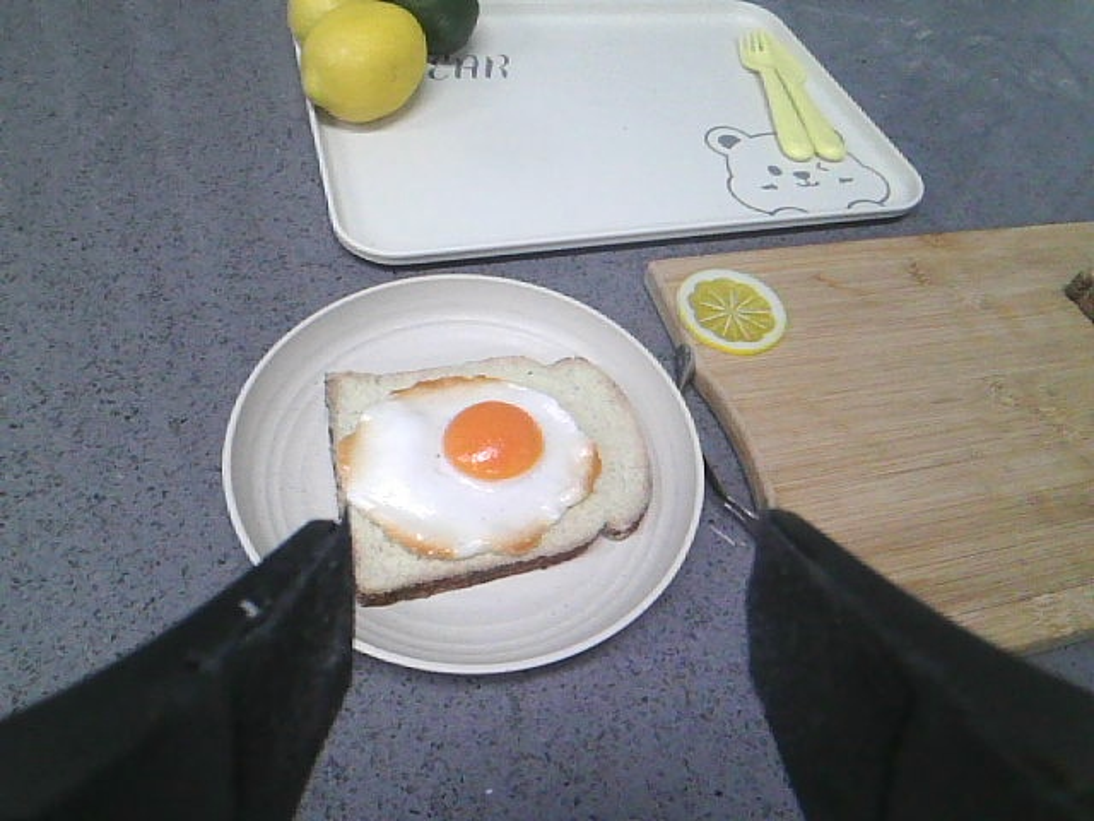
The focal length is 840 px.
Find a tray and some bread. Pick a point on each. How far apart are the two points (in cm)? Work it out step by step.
Tray: at (583, 124), depth: about 56.2 cm
Bread: at (394, 573), depth: about 31.8 cm
Offset across the image: about 25.6 cm
Depth offset = 56.2 - 31.8 = 24.4 cm
Distance = sqrt(offset across the image^2 + depth offset^2) = sqrt(25.6^2 + 24.4^2) = 35.4 cm
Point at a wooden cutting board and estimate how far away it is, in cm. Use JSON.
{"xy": [917, 414], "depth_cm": 41.3}
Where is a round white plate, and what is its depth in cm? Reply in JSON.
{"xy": [518, 623], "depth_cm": 32.6}
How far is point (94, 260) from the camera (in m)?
0.42
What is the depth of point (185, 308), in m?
0.41
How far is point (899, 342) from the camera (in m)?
0.45
